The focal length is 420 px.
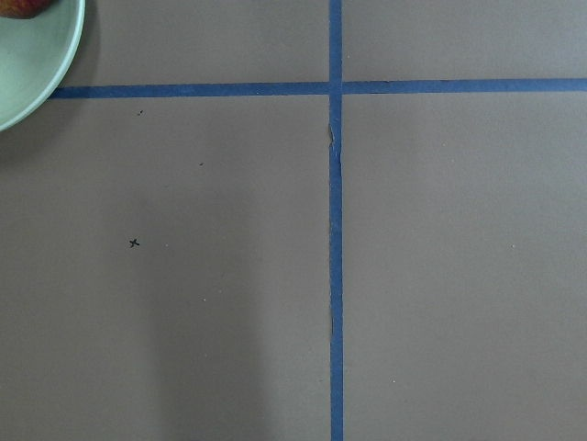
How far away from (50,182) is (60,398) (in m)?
0.179

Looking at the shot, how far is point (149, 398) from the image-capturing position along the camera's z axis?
35.1cm

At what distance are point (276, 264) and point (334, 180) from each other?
0.271ft

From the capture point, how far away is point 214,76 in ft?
1.124

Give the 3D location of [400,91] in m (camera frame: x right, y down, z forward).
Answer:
(0.084, -0.102, 0.339)

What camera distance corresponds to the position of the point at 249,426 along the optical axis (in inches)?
13.76

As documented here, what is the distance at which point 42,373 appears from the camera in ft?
1.154

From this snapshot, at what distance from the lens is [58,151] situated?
1.137 feet

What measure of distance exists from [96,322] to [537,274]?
14.24 inches

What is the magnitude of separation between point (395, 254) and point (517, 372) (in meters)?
0.138

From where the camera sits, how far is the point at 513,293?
342 mm

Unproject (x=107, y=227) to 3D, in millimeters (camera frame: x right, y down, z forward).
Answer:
(-153, 7, 348)

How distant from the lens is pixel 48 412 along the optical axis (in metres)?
0.353

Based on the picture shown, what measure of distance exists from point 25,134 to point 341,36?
27.0cm

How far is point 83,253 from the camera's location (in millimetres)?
348

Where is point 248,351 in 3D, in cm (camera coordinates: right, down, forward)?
(-3.8, 10.8, 34.8)

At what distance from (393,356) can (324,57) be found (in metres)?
0.247

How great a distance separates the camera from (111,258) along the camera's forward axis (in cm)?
34.8
